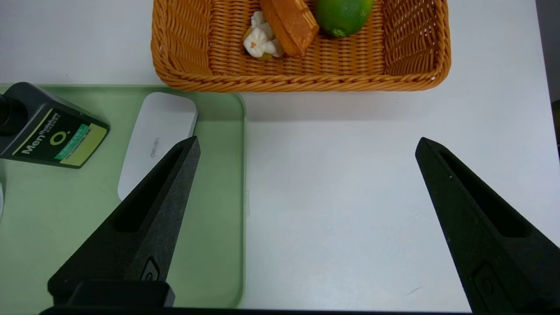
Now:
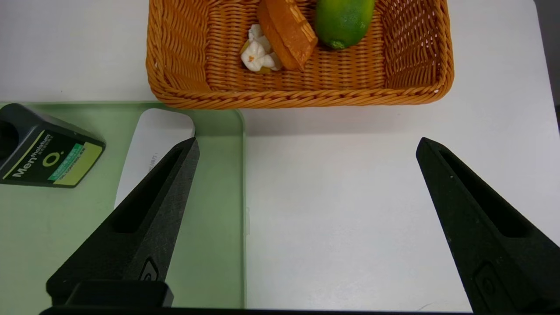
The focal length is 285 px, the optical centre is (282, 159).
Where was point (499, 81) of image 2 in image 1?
[497, 72]
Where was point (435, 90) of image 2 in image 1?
[432, 77]
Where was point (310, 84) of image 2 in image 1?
[311, 71]
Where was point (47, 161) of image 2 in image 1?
[54, 139]
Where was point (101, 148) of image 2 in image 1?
[106, 130]
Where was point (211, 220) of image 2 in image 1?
[212, 202]
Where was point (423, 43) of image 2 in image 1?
[422, 31]
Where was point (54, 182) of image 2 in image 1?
[60, 161]
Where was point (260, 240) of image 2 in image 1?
[259, 222]
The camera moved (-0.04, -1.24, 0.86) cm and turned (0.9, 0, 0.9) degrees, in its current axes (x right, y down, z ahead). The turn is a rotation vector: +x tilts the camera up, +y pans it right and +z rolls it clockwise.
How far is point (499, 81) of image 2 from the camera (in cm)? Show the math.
Same point in image 1: (497, 72)
Lens distortion: small
With the camera's turn undone = (497, 72) rotated by (-0.9, 0, -0.9) degrees = (495, 74)
Parallax in y = 74 − 81 = -7 px, too small to triangulate
Estimated depth ≈ 37.6 cm
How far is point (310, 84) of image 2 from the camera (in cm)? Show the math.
Same point in image 1: (311, 71)
Lens distortion: small
With the camera's turn undone = (311, 71) rotated by (-0.9, 0, -0.9) degrees = (310, 75)
Parallax in y = 75 − 84 = -9 px, too small to triangulate
Estimated depth ≈ 34.7 cm
